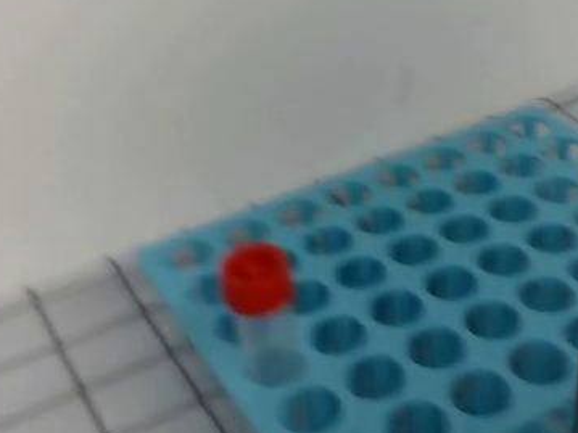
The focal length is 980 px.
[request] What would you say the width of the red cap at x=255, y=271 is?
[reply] 29 millimetres
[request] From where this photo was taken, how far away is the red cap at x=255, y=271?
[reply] 428 millimetres
